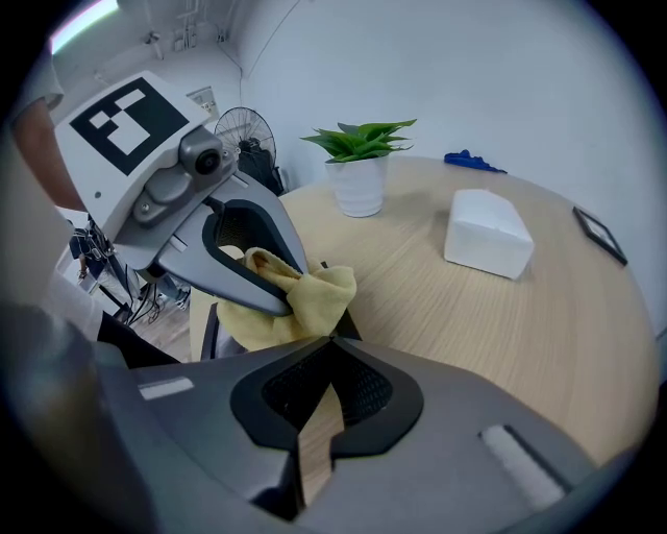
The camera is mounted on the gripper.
Prompt: Would point 302,285 be more than 5 centimeters from the camera in this shot? (Y/N)
Response: Y.

Prompt: what is distance of point 396,346 to the camera
Response: About 11.0 centimeters from the camera.

Prompt: Which one is farther, camera-wise: point 406,160 or point 302,142?
Response: Point 302,142, I'd say.

Prompt: quick check: point 439,356 or point 354,334 closer to cam?
Response: Should be point 439,356.

Prompt: Estimate the real-world distance between point 302,285 and point 396,346.
Response: Somewhere around 8.7 centimeters.

Prompt: how far apart point 354,334 and point 302,142
Response: I'd say 172.0 centimeters.

Prompt: Tell me if point 359,291 is beyond 20 centimeters from the camera. (Y/N)
Response: N.

